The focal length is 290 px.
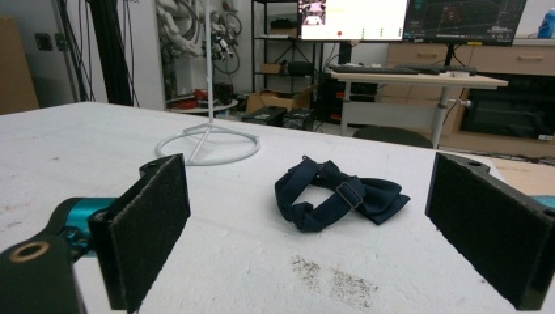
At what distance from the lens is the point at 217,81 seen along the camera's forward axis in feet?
11.872

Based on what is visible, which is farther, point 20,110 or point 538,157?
point 538,157

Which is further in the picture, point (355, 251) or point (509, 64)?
point (509, 64)

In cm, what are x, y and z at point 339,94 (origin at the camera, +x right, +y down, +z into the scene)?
(56.6, -56.0, 257.8)

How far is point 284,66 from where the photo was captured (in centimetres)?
313.8

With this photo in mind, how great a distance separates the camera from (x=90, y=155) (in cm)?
35.4

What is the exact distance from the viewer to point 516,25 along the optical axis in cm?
147.1

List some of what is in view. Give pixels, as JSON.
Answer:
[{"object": "bow tie", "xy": [338, 195]}]

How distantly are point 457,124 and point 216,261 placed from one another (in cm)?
258.6

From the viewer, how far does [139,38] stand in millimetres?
2267

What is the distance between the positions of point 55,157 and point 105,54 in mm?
1235

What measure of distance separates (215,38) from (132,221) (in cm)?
321.4

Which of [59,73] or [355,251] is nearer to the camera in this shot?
[355,251]

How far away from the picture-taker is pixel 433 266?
0.185 meters

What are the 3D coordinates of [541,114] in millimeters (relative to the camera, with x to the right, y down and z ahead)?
(1875, -300, 2008)

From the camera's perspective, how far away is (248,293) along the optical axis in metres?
0.163

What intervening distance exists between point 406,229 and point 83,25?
1.626 metres

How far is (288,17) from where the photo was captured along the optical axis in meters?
3.016
